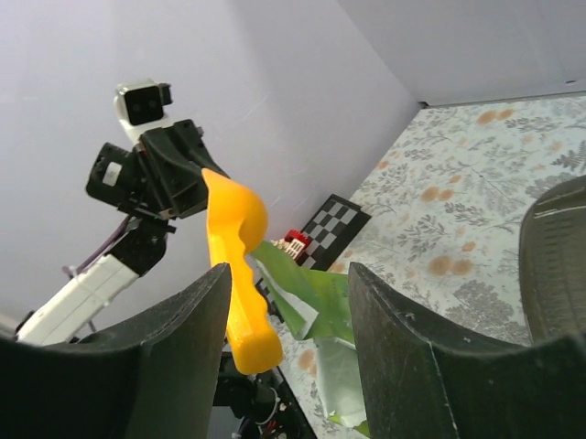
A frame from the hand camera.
1. farther from camera: the point at x=473, y=112 or the point at x=306, y=131?
The point at x=306, y=131
2. How far back from the lens is the point at x=34, y=171 (mm)?
707 millimeters
3. From the point at x=34, y=171, how far is the point at x=312, y=90 (mm)?
629 millimeters
